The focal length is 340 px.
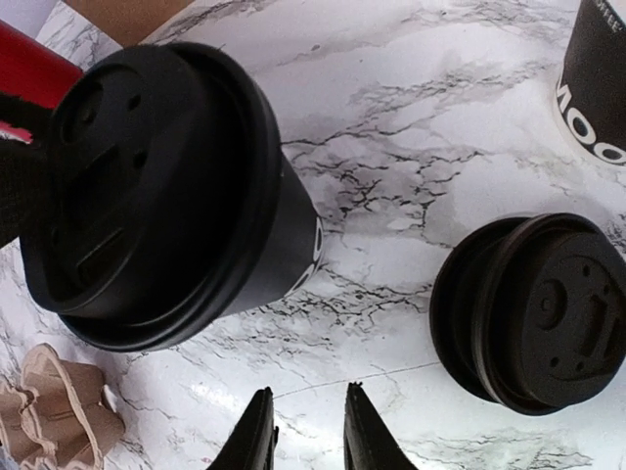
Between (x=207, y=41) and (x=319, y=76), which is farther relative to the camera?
(x=207, y=41)

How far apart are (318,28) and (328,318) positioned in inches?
7.28

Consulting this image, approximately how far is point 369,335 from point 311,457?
7.7 cm

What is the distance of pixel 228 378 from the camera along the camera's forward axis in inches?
7.04

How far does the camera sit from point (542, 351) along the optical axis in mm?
99

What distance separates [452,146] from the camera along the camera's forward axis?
0.529ft

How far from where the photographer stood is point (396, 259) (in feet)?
0.53

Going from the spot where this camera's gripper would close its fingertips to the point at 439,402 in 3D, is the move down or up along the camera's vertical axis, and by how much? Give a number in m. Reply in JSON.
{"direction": "down", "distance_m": 0.031}

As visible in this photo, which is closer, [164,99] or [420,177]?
[164,99]

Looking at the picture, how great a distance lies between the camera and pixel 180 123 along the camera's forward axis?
62 millimetres

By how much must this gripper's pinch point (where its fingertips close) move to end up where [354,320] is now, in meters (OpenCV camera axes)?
(0.023, -0.008, 0.069)

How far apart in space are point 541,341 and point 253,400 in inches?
4.03

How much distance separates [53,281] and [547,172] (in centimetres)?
20.5

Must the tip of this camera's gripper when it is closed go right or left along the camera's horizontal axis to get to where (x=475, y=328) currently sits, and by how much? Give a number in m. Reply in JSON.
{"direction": "right", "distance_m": 0.064}

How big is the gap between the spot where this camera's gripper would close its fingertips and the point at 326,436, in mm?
84

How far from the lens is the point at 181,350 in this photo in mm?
192

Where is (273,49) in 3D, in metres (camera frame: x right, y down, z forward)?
(-0.022, -0.126, 0.210)

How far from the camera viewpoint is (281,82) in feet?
0.66

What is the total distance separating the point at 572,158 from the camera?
0.452ft

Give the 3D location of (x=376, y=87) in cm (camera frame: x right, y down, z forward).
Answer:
(4.1, -8.3, 18.1)

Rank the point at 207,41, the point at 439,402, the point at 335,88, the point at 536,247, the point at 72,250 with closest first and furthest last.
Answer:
the point at 72,250 < the point at 536,247 < the point at 439,402 < the point at 335,88 < the point at 207,41

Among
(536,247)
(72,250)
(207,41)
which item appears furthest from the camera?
(207,41)

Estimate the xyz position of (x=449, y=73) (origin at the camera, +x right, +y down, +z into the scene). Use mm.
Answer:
(83, -91, 168)

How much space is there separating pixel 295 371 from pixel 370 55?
0.616 feet

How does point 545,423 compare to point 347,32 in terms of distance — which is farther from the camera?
point 347,32

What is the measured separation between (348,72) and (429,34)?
59 millimetres

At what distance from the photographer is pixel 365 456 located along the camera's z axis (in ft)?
0.20
